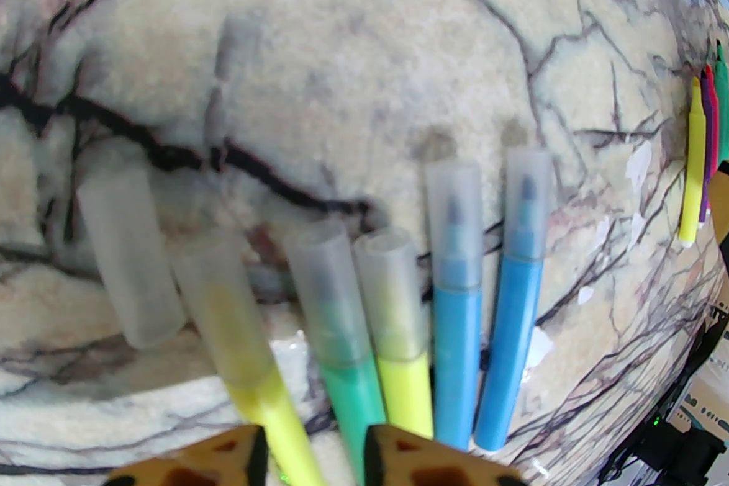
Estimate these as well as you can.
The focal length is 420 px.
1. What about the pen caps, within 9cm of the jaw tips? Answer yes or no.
yes
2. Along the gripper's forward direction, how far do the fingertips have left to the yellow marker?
approx. 0.8cm
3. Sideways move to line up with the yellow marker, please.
left 0.5cm
